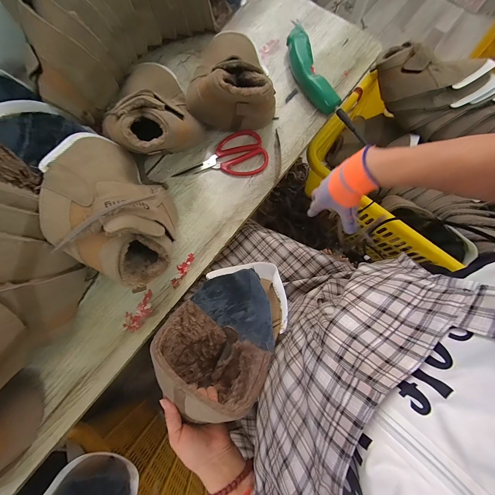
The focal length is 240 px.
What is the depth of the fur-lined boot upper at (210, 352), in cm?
37.8
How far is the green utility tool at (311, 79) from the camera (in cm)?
52.4
